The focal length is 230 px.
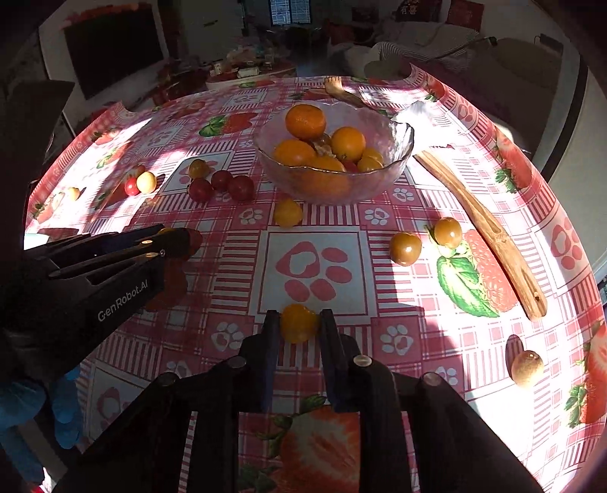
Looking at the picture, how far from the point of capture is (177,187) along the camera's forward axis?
211 millimetres

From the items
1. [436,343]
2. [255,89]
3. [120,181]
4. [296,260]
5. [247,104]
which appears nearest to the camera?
[436,343]

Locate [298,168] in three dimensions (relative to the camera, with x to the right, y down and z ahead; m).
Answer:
(0.001, -0.053, 0.130)

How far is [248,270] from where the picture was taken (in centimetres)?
15.0

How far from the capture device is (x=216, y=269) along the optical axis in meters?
0.152

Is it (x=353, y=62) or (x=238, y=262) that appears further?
(x=353, y=62)

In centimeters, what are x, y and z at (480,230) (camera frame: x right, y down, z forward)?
(15.2, -2.4, 15.0)

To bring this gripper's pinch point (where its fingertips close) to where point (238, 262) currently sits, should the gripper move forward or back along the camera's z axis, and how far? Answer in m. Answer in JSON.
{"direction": "forward", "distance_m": 0.025}

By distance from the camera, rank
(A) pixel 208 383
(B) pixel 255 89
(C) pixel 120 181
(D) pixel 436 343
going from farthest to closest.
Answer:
(B) pixel 255 89
(C) pixel 120 181
(D) pixel 436 343
(A) pixel 208 383

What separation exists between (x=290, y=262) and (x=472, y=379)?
0.141 meters

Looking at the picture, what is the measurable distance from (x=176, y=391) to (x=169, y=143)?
1.117 feet

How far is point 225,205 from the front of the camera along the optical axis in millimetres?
187

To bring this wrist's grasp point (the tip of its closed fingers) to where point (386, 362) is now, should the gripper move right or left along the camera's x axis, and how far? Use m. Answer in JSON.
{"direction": "right", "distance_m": 0.047}

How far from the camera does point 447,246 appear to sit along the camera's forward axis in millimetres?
142

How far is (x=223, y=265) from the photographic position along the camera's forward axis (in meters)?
0.153

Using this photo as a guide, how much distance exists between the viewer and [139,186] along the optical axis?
0.659 feet

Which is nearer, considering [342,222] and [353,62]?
[342,222]

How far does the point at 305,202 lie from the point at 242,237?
0.057 m

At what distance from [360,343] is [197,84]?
388.4 cm

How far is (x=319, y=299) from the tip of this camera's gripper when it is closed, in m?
0.019

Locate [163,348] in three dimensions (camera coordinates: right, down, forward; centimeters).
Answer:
(-8.5, 5.7, 12.2)

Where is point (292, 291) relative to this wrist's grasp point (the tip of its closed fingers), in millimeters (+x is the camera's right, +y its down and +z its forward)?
(-4, -17, 11)

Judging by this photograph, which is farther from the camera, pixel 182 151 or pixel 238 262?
pixel 182 151

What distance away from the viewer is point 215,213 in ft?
0.599

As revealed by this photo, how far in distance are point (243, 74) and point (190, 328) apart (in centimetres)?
174.9

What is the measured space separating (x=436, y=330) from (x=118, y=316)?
6.30 inches

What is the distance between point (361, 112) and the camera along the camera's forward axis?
0.614 feet
